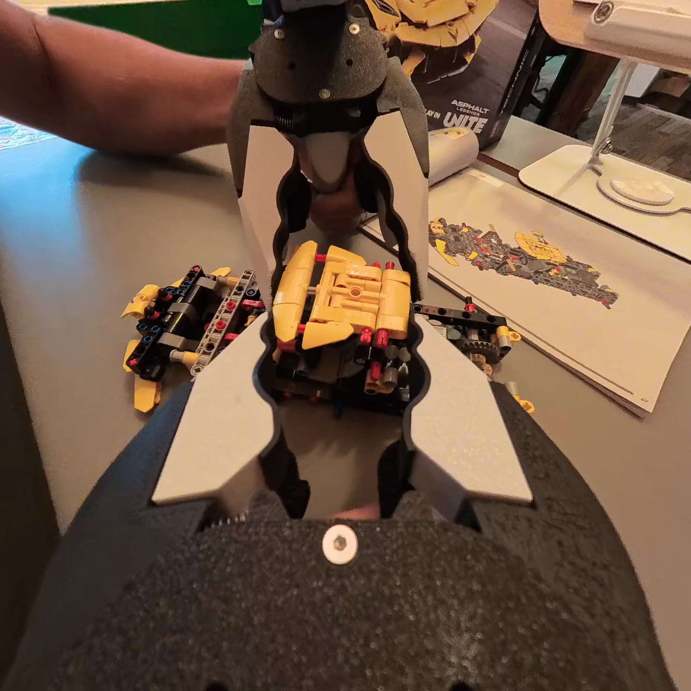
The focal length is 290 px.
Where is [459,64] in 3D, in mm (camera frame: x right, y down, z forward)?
(136, -337, 348)

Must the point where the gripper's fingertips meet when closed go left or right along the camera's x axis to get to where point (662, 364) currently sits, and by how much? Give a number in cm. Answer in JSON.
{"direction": "right", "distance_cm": 22.4}

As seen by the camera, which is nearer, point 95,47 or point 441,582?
point 441,582

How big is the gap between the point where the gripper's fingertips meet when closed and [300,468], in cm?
8.7

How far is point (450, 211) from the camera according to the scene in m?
0.299

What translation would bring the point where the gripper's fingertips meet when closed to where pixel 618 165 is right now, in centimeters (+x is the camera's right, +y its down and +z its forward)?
(34.7, -21.4, 21.5)

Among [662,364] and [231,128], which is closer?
[231,128]

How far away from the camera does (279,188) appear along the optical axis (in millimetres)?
152

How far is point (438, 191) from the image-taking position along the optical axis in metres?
0.320

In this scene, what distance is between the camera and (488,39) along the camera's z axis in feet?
1.051

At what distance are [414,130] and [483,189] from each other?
0.216 meters

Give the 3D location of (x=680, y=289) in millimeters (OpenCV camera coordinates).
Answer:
(287, -48, 248)

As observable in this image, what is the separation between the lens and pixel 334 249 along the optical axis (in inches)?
6.37

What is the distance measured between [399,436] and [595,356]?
0.157 meters

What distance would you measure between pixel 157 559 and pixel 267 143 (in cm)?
17.8

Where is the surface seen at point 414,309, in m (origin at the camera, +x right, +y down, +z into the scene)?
(0.045, -0.023, 0.188)

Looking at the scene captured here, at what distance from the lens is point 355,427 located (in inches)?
6.83

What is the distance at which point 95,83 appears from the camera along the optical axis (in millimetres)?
264

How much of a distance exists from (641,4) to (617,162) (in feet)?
0.662

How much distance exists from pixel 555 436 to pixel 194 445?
0.196 meters

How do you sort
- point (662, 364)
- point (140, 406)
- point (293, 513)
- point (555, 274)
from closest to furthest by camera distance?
point (293, 513) → point (140, 406) → point (662, 364) → point (555, 274)

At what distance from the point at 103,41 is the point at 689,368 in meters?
0.540

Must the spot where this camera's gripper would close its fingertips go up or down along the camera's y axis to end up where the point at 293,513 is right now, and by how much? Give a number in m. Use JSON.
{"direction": "down", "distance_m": 0.100}

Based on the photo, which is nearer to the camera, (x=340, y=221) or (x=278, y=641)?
(x=278, y=641)

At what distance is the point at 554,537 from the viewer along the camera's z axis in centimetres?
5.4

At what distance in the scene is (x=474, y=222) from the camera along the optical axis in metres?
0.291

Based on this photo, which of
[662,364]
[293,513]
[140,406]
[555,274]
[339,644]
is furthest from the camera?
[555,274]
